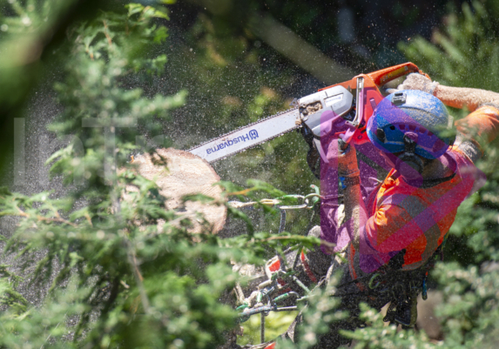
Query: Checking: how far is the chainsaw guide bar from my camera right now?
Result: 1.82 meters.
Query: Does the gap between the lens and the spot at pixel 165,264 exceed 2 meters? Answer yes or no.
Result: No
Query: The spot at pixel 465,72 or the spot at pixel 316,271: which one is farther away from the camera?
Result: My answer is the spot at pixel 465,72.
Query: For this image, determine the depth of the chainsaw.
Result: Somewhere near 1.53 meters.
